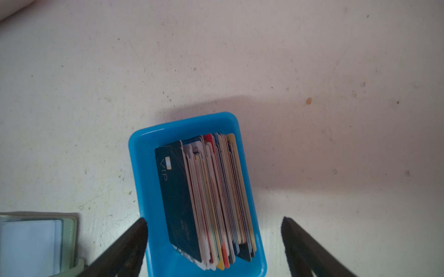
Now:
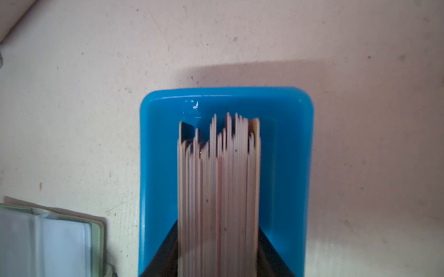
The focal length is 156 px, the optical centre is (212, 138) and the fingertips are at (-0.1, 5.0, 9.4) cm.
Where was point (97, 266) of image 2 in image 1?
[67, 260]
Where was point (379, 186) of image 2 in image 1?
[281, 162]
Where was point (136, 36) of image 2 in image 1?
[117, 58]
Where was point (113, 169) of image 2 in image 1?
[89, 167]
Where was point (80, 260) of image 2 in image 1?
[48, 257]
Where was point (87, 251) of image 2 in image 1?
[56, 247]
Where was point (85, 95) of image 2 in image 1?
[62, 102]
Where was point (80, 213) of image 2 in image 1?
[47, 213]
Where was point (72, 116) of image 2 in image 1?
[46, 121]
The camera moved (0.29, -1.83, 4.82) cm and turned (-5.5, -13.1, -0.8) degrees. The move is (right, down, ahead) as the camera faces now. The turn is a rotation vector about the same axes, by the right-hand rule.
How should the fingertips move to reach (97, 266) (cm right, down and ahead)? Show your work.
In image 1: (67, 260)
Lens distortion: small
Without the rotation = (67, 260) rotated by (5.5, 13.1, 0.8) degrees = (127, 220)
Shift in y = 220 - 266 = -46 px
Pixels from centre = 220 - 138 = 82 px
Depth = (focal length × move down - pixels from centre × move ahead) / shift = (156 × (-1.83) - 82 × 4.82) / (-46) = (-285.48 - 395.24) / (-46) = -680.72 / (-46) = 14.8 cm
Right of the camera ≈ -11.0 cm
Down from the camera ≈ 11.6 cm
Offset = (right, down, depth) - fingertips = (-11.0, 11.6, 14.8) - (-0.1, 5.0, 9.4) = (-10.9, 6.6, 5.4) cm
Between the fingers? no
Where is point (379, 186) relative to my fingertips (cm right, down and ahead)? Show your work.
In image 1: (281, 162)
Lens distortion: small
Without the rotation = (281, 162) rotated by (5.5, 13.1, 0.8) degrees = (328, 150)
Shift in x = 328 - 379 = -51 px
Pixels from centre = 328 - 212 = 116 px
Depth = (focal length × move right - pixels from centre × move ahead) / shift = (156 × 0.29 - 116 × 4.82) / (-51) = (45.24 - 559.12) / (-51) = -513.88 / (-51) = 10.1 cm
Right of the camera ≈ 10.9 cm
Down from the camera ≈ 2.9 cm
Offset = (right, down, depth) - fingertips = (10.9, 2.9, 10.1) - (-0.1, 5.0, 9.4) = (11.0, -2.1, 0.7) cm
Between the fingers? no
